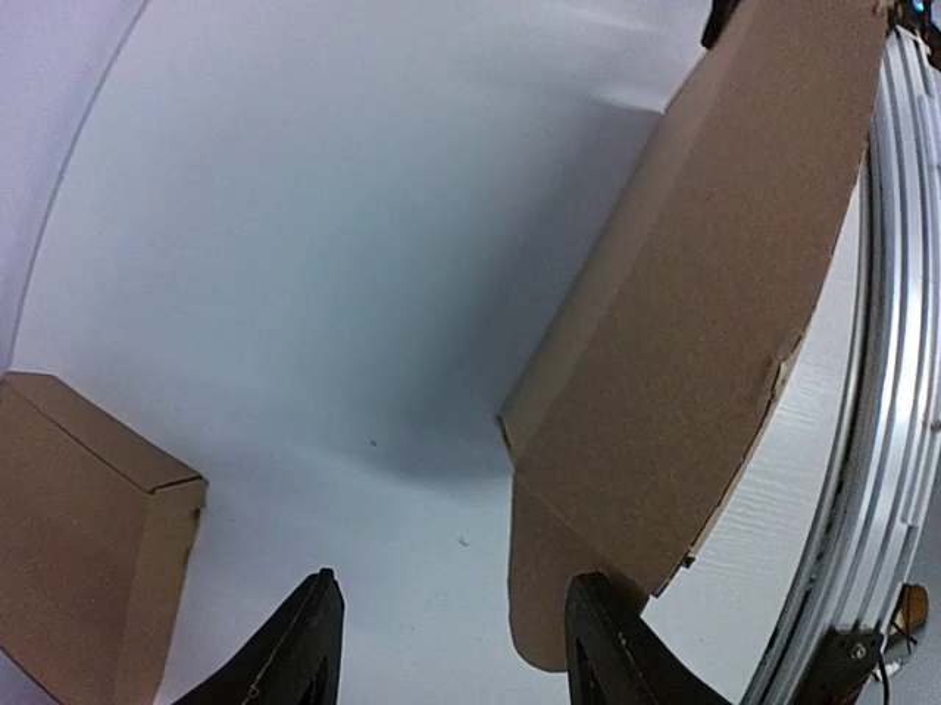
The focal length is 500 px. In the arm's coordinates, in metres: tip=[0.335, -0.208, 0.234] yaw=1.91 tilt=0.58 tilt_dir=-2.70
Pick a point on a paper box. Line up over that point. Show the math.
Paper box: pixel (706, 294)
Spot straight below the gripper: (481, 471)
Offset right in the image ≈ 0.054 m
Offset up in the image ≈ 0.064 m
Image right, in the arm's axes = (cos(yaw), sin(yaw)) = (cos(1.91), sin(1.91)) = (-0.333, 0.943)
Image up, in the arm's axes = (-sin(yaw), cos(yaw)) = (-0.943, -0.333)
Move = offset right * image right + offset up * image up = 0.054 * (-0.333, 0.943) + 0.064 * (-0.943, -0.333) = (-0.078, 0.030) m
Goal = tip + move = (0.335, -0.208) + (-0.078, 0.030) = (0.257, -0.178) m
Distance to move = sqrt((-0.078)^2 + 0.030^2) = 0.084 m
Lined up before the move (within 0.02 m)? 0.084 >= 0.02, so no
